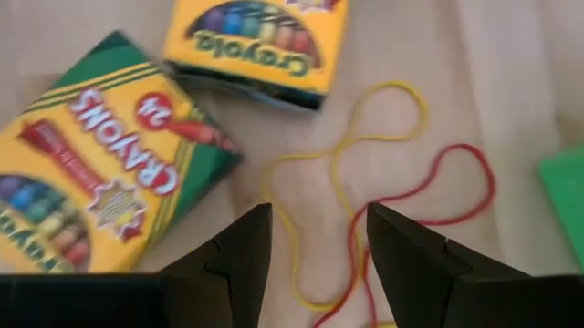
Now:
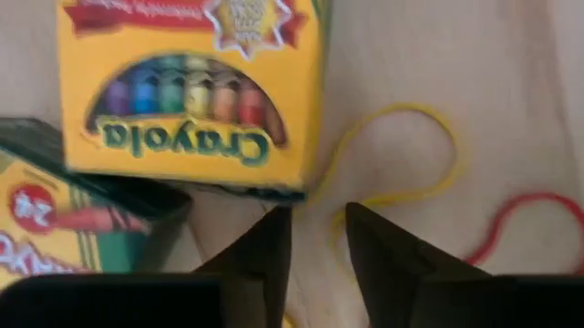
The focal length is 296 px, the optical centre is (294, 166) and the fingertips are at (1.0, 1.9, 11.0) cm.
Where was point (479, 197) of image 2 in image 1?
[426, 143]
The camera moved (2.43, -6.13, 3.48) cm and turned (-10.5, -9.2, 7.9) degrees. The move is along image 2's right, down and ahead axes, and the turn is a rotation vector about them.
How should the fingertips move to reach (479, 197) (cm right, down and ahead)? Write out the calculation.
In image 1: (426, 143)
Lens distortion: small
Corrected for the turn = (426, 143) rotated by (10.5, 9.2, -7.9) degrees = (486, 58)
Parallax in y = 58 - 197 = -139 px
Pixels from centre = 58 - 166 = -108 px
Depth = (focal length × move down - pixels from centre × move ahead) / parallax = (296 × (-6.13) - (-108) × 3.48) / (-139) = (-1814.48 - (-375.84)) / (-139) = -1438.64 / (-139) = 10.3 cm
Right of the camera = (x - centre x) × depth / focal length = (479 - 294) × 10.3 / 296 = 6.4 cm
Down from the camera = (y - centre y) × depth / focal length = (197 - 166) × 10.3 / 296 = 1.1 cm
From the fingertips = (right, down, depth) - fingertips = (6.4, 1.1, 10.3) - (1.0, 1.9, 11.0) = (5.4, -0.8, -0.7) cm
Between the fingers? no
